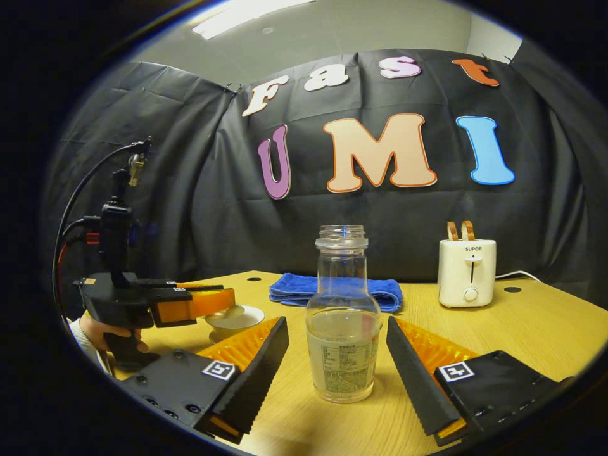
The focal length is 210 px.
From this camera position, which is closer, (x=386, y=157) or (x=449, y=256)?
(x=449, y=256)

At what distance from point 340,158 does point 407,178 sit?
0.25 m

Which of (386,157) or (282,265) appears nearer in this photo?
(386,157)

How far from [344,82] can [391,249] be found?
81.9 centimetres

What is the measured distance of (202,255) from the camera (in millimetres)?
897

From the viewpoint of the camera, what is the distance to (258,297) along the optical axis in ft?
1.70

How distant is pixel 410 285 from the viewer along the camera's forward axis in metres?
0.56

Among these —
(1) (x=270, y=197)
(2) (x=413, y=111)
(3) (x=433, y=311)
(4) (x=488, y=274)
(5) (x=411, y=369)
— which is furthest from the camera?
(1) (x=270, y=197)

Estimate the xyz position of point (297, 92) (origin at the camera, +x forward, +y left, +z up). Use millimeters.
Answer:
(775, 72, 741)

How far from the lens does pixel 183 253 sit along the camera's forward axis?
32.09 inches

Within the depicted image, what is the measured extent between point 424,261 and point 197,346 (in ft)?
2.12

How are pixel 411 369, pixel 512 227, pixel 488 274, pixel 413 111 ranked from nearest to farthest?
pixel 411 369
pixel 488 274
pixel 512 227
pixel 413 111

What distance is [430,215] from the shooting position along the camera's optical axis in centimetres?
52.9

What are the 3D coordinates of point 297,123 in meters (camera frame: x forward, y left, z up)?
(0.761, 0.051, 0.507)

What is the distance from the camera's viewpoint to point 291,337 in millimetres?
295

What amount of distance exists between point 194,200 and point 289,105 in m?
0.68

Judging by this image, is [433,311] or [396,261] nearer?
[433,311]

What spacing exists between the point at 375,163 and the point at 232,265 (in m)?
0.82

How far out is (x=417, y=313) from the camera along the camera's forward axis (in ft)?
1.11

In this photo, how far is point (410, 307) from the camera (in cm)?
37.7

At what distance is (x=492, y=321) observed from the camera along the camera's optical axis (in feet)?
0.66

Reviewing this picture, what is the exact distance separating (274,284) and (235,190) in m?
0.61

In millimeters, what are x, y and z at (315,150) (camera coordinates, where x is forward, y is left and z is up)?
(714, -33, 332)
